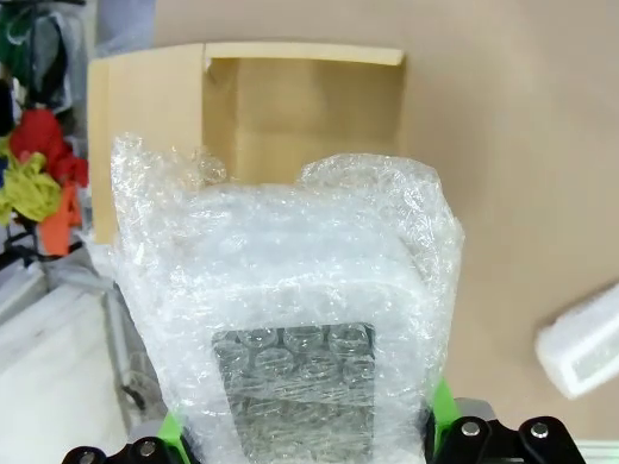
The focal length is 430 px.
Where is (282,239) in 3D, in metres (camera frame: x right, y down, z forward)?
(-0.006, 0.002, 0.102)

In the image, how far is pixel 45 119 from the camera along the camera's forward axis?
1.317 meters

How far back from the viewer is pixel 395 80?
424 mm

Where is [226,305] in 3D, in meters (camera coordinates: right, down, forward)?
(-0.019, 0.016, 0.095)

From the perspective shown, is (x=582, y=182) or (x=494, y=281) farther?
(x=494, y=281)

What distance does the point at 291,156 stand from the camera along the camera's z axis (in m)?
0.471

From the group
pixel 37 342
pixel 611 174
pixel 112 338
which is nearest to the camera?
pixel 611 174

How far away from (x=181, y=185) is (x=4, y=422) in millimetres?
1543

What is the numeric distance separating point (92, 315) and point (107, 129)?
1449 mm

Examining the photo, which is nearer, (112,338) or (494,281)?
(494,281)

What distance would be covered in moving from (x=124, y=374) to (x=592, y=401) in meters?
1.899

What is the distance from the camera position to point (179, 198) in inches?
4.30

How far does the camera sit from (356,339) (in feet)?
0.330

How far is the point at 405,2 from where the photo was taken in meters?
0.395

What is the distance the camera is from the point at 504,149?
1.377 feet

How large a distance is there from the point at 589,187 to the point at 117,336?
6.160ft

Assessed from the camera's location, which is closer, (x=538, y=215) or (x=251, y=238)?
(x=251, y=238)

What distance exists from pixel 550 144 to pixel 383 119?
0.182 metres

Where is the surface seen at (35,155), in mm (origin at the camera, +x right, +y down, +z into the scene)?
(-955, -279, 1287)

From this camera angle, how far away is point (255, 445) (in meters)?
0.115

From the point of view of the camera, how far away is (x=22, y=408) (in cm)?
119.6

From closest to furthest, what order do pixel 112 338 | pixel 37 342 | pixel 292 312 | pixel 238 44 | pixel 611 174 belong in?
pixel 292 312
pixel 238 44
pixel 611 174
pixel 37 342
pixel 112 338

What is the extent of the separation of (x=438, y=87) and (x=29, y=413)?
161.3 cm
